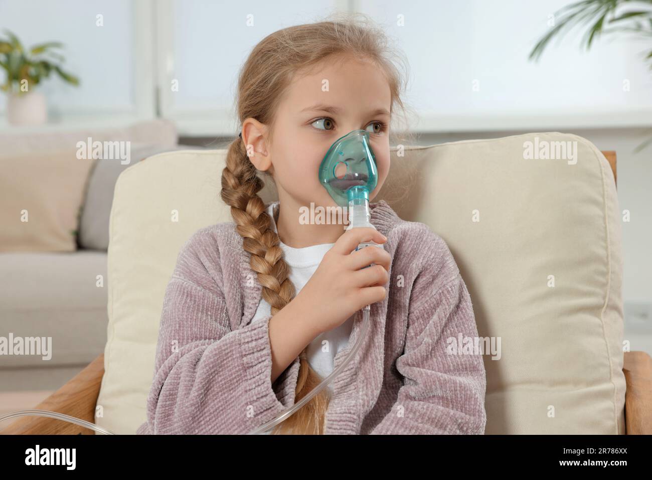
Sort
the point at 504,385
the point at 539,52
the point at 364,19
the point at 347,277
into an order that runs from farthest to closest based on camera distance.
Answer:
1. the point at 539,52
2. the point at 364,19
3. the point at 504,385
4. the point at 347,277

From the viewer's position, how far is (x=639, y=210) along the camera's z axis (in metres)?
2.42

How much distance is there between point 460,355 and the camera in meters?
0.89

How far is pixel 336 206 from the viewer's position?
36.9 inches

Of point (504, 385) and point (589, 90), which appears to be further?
point (589, 90)

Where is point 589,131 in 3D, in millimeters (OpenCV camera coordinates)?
(1087, -449, 2527)

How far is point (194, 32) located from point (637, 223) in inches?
81.1

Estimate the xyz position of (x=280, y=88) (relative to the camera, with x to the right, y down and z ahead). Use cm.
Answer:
(-7, -24, 98)

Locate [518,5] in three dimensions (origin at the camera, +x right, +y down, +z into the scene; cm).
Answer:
(80, -97, 254)

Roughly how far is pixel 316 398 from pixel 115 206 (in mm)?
587

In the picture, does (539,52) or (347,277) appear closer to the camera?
(347,277)

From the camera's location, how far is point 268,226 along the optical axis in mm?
1039

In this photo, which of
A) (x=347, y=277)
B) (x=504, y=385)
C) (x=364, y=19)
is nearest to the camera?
(x=347, y=277)

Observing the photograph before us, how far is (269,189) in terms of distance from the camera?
120cm

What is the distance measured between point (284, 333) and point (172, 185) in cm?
46

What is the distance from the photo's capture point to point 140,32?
2809 mm

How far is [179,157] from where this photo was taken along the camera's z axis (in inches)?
47.6

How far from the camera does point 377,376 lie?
0.90m

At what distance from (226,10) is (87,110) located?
2.70 ft

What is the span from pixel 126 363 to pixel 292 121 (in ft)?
1.78

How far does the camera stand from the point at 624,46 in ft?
8.17

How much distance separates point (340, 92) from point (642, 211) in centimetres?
194

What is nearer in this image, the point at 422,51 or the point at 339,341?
the point at 339,341
